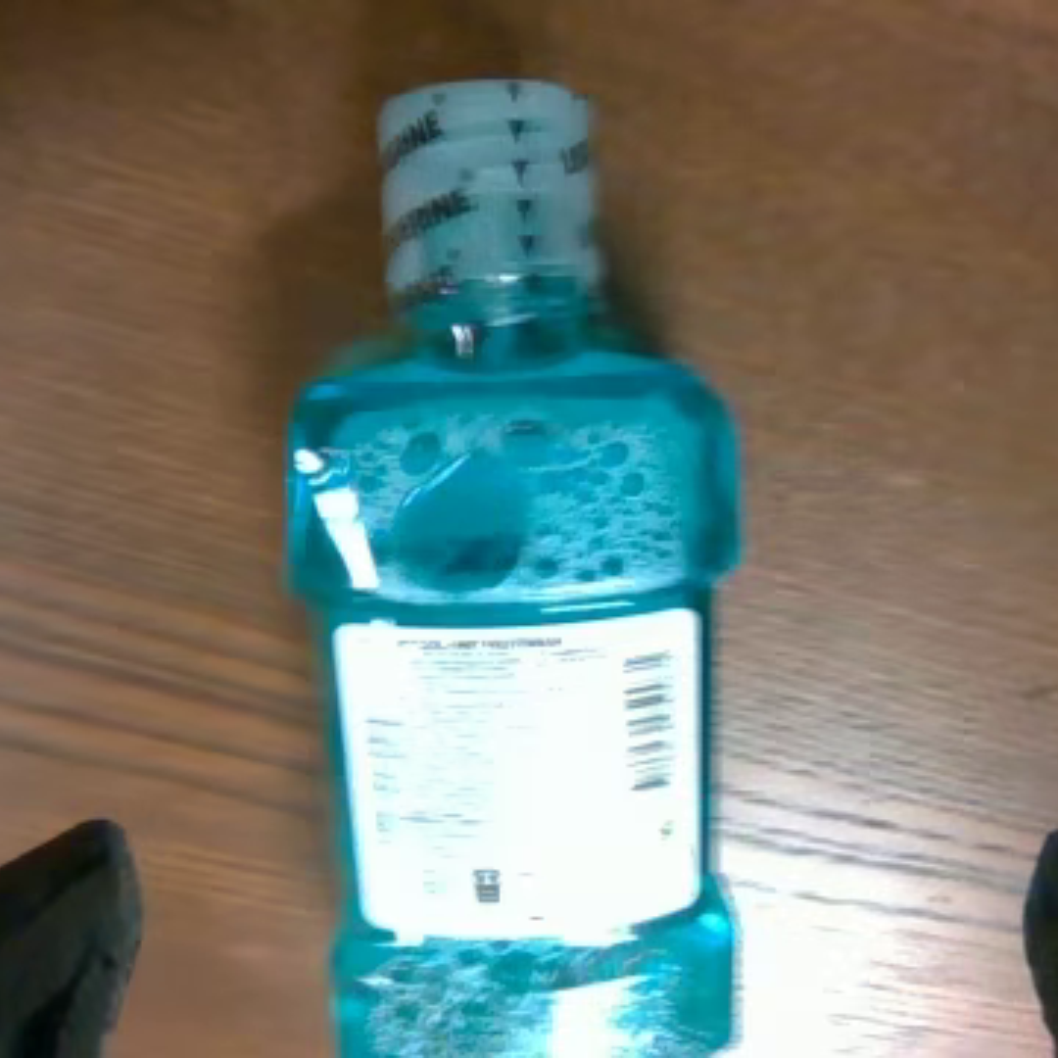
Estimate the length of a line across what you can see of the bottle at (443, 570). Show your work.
Real span ≈ 6.8 cm
Edge pixels: (289, 570), (730, 570)
Span in pixels = 730 − 289 = 441 px
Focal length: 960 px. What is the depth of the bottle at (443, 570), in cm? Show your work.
Depth = focal length × real span / span in pixels = 960 × 6.8 / 441 = 14.8 cm
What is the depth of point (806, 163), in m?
0.17
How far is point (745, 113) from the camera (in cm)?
16.9
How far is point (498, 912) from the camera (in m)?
0.16
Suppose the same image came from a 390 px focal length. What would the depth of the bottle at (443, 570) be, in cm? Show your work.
Depth = focal length × real span / span in pixels = 390 × 6.8 / 441 = 6.0 cm
